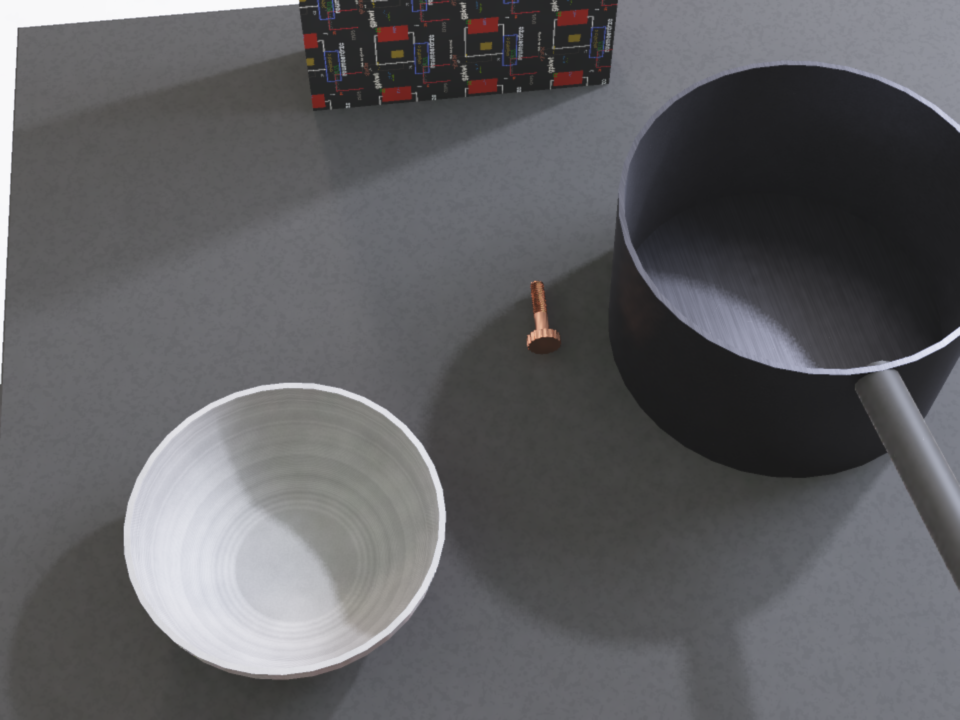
The range from the camera to the bolt located at (542,333) is 88 cm.
The range from the camera to the bowl located at (285,530) is 83 cm.
Between the point at (872,666) and the pot located at (797,273), the more distant from the lens is the pot located at (797,273).
